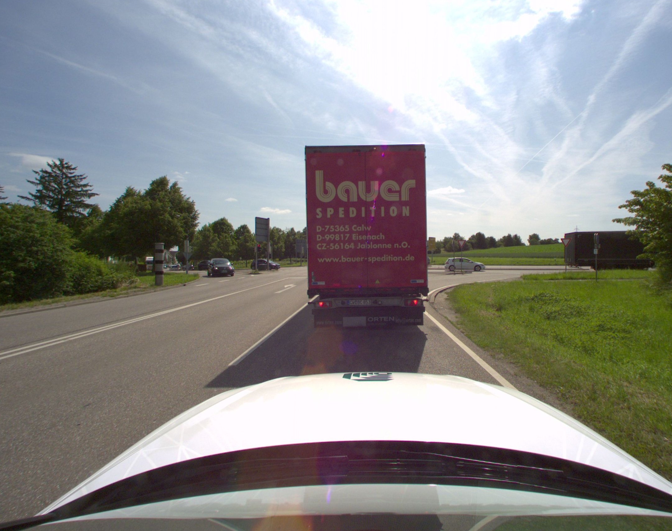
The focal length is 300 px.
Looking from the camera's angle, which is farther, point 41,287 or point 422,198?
point 41,287

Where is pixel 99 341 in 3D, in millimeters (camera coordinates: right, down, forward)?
(-4437, 1412, 6193)

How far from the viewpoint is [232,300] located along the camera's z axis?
11729mm

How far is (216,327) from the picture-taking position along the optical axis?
7110 millimetres

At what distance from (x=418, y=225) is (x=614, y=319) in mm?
5759

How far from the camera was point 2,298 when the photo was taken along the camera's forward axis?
1424 cm

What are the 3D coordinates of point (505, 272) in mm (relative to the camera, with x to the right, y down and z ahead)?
(16329, 694, 27473)

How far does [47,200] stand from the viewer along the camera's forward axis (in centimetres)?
5249

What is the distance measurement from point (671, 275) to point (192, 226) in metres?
36.2

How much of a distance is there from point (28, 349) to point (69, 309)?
549 cm

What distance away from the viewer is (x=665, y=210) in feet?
28.3

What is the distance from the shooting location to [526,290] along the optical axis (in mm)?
11819

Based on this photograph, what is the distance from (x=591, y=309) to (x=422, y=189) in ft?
21.3

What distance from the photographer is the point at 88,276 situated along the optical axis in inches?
714

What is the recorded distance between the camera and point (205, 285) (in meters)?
19.2

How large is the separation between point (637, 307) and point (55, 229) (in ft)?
82.3

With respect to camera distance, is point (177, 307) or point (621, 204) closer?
point (177, 307)

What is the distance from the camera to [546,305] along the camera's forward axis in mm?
9425

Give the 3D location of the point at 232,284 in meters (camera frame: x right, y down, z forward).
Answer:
(-6.32, 1.14, 19.46)

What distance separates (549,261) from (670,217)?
42633mm

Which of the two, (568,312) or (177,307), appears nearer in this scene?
(568,312)

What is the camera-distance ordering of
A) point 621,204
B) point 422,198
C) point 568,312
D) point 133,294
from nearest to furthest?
point 422,198
point 568,312
point 621,204
point 133,294

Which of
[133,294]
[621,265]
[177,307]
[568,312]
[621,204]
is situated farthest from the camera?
[621,265]
